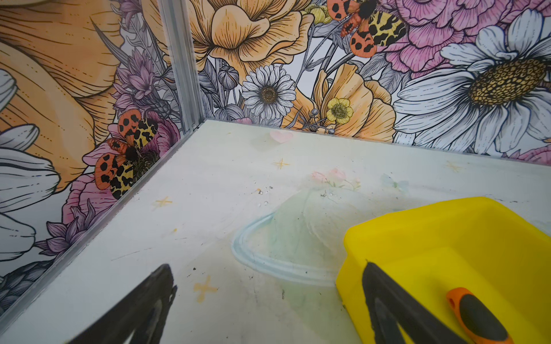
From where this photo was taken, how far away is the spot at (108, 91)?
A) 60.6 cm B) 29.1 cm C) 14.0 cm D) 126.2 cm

B

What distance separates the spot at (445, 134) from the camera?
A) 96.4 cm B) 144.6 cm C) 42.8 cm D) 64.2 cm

C

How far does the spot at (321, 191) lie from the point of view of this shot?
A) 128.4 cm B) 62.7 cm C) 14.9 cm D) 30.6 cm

D

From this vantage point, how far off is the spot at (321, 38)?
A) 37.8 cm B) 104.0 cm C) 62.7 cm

A

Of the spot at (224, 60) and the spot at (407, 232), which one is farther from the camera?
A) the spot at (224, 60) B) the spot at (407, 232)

A

